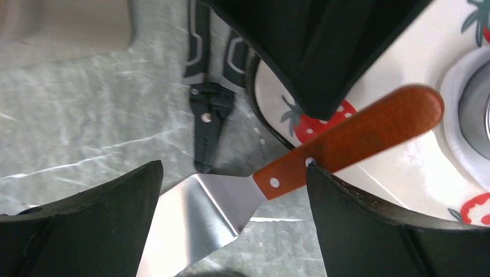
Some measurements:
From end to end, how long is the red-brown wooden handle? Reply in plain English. The physical length of the red-brown wooden handle comes to roughly 11.3 centimeters.
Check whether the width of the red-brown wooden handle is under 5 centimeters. Yes
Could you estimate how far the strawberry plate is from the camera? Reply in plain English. The range from the camera to the strawberry plate is 18.0 centimeters.
